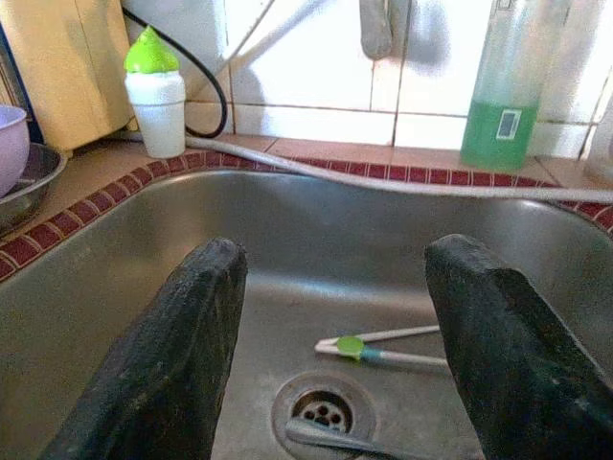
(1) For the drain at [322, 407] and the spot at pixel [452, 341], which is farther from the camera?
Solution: The drain at [322, 407]
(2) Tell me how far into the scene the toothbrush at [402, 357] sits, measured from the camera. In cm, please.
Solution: 36.7 cm
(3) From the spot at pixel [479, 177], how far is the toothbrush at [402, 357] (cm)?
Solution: 18.5 cm
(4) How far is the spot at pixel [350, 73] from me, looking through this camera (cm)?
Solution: 41.5 cm
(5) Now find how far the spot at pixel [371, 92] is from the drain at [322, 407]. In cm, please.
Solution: 31.9 cm
